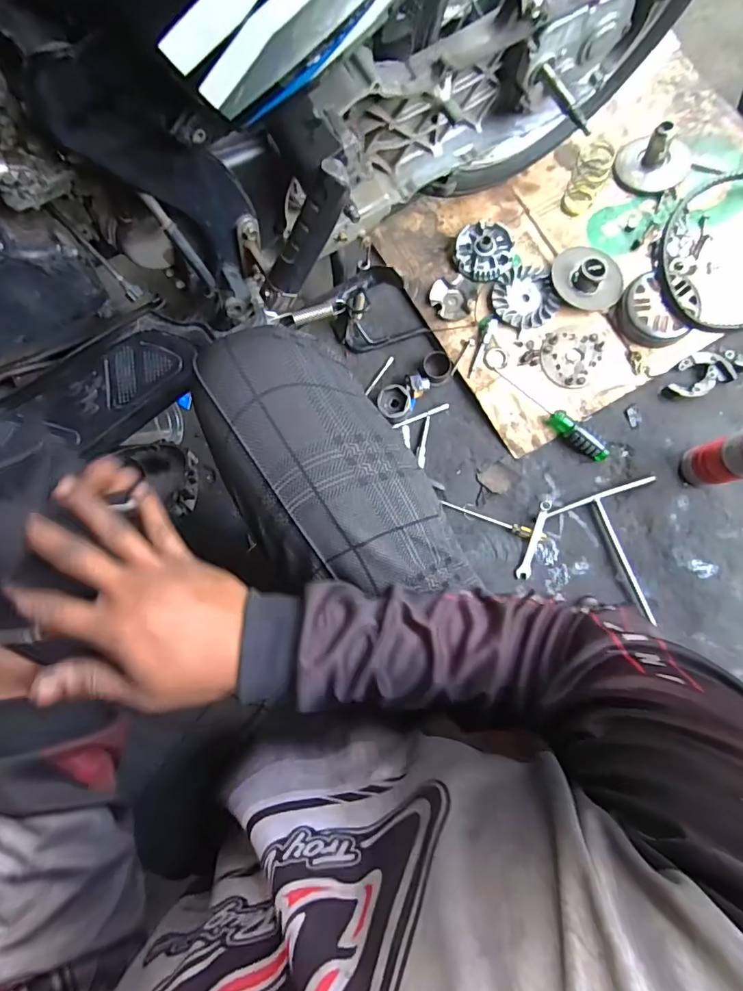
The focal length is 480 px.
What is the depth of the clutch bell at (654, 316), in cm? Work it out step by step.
Edge pixels: (632, 280), (674, 343)
Physical size ≈ 12.0 cm
Apparent size = √((674 − 632)² + (343 − 280)²) = 76 px
Distance = focal length × physical size ÷ apparent size = 480 × 12.0 ÷ 76 = 75.8 cm
